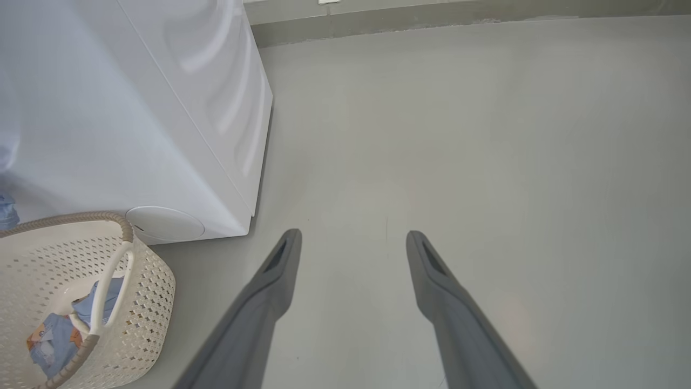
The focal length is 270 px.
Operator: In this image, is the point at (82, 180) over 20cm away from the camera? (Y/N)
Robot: Y
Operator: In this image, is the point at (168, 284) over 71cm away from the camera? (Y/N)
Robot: N
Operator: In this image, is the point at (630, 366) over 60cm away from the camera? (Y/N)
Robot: N
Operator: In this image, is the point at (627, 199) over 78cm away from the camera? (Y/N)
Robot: N
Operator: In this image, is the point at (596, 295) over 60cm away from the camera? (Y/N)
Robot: N
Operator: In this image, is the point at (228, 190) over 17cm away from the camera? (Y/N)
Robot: Y
